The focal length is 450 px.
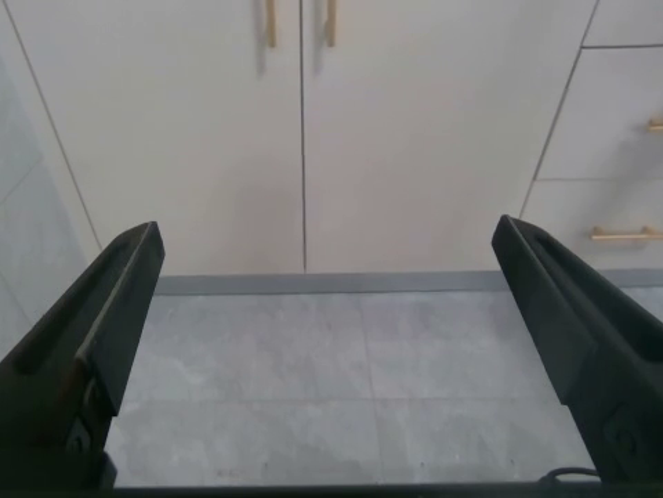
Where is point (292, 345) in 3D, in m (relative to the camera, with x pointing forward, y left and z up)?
(0.949, 0.085, -0.203)

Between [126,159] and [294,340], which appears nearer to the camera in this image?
[126,159]

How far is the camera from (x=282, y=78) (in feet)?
2.25

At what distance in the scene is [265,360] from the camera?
2.995 feet

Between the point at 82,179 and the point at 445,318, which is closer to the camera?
the point at 82,179

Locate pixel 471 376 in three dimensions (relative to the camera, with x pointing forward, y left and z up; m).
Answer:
(0.899, -0.273, -0.251)

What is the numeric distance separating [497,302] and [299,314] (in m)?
0.46

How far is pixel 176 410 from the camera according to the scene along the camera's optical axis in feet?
2.66

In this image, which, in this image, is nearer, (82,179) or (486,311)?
(82,179)

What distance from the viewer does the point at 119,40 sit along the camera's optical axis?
0.63 metres

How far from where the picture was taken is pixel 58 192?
0.78m

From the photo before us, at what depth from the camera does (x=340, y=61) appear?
67.6 centimetres

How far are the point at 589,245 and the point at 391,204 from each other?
0.43 metres

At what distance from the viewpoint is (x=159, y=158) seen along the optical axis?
0.76m

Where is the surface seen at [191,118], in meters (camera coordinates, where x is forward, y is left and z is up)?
(0.715, 0.227, 0.211)

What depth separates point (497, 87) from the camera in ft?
2.37

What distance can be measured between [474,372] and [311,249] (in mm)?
405

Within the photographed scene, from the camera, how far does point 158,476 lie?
0.71 m

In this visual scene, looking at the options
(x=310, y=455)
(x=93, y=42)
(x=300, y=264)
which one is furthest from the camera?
(x=300, y=264)

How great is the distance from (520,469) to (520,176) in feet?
1.65

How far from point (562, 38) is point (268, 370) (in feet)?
2.46

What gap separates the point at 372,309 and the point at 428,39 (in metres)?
0.58

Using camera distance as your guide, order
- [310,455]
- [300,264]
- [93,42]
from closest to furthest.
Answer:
1. [93,42]
2. [310,455]
3. [300,264]
